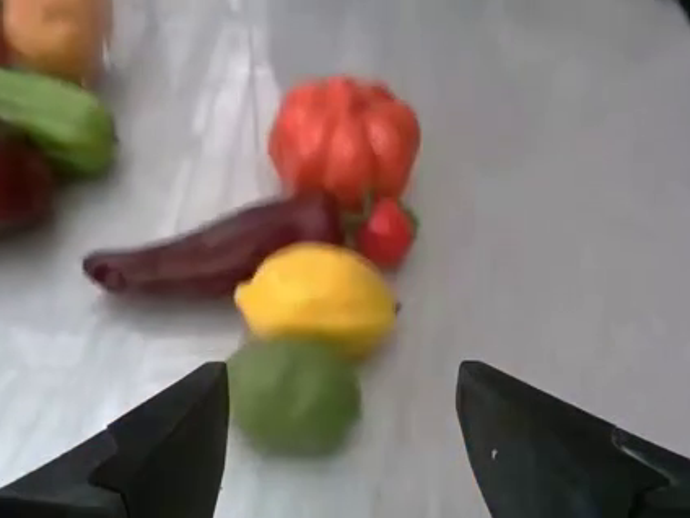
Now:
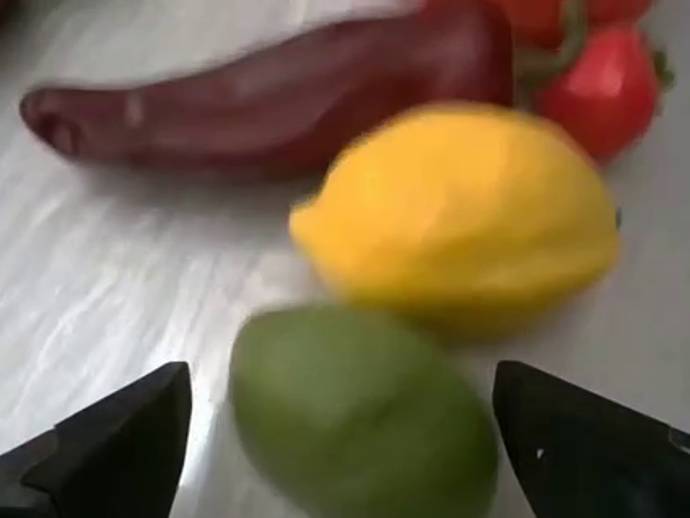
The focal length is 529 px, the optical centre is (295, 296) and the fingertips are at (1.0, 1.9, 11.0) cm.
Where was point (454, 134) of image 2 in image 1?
[313, 255]
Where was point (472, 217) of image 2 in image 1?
[325, 291]
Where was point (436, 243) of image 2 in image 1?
[309, 305]
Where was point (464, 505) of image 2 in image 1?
[345, 416]
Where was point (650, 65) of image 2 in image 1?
[405, 218]
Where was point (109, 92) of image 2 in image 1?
[138, 252]
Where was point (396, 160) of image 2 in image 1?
[287, 266]
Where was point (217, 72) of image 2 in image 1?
[197, 235]
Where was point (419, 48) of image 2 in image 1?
[294, 216]
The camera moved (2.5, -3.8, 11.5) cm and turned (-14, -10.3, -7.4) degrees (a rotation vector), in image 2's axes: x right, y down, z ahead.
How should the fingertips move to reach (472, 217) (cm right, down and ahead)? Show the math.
Match in image 1: (325, 291)
Lens distortion: small
Without the rotation = (325, 291) rotated by (14, 10.3, 7.4) degrees = (434, 167)
Parallax in y = 167 - 217 = -50 px
Pixels from centre = 167 - 296 = -129 px
Depth = (focal length * move down - pixels from centre * move ahead) / parallax = (529 * (-3.8) - (-129) * 11.5) / (-50) = (-2010.2 - (-1483.5)) / (-50) = -526.7 / (-50) = 10.5 cm
Right of the camera = (x - centre x) * depth / focal length = (472 - 295) * 10.5 / 529 = 3.5 cm
Down from the camera = (y - centre y) * depth / focal length = (217 - 296) * 10.5 / 529 = -1.6 cm
Offset = (right, down, depth) - fingertips = (3.5, -1.6, 10.5) - (1.0, 1.9, 11.0) = (2.5, -3.5, -0.5) cm
If I closed now, would that point be between the fingertips? no
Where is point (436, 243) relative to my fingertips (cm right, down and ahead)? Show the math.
Match in image 1: (309, 305)
Lens distortion: small
Without the rotation = (309, 305) rotated by (14, 10.3, 7.4) degrees = (415, 181)
Parallax in y = 181 - 243 = -62 px
Pixels from centre = 181 - 296 = -115 px
Depth = (focal length * move down - pixels from centre * move ahead) / parallax = (529 * (-3.8) - (-115) * 11.5) / (-62) = (-2010.2 - (-1322.5)) / (-62) = -687.7 / (-62) = 11.1 cm
Right of the camera = (x - centre x) * depth / focal length = (436 - 295) * 11.1 / 529 = 3.0 cm
Down from the camera = (y - centre y) * depth / focal length = (243 - 296) * 11.1 / 529 = -1.1 cm
Offset = (right, down, depth) - fingertips = (3.0, -1.1, 11.1) - (1.0, 1.9, 11.0) = (2.0, -3.0, 0.1) cm
If I closed now, would that point be between the fingertips? no
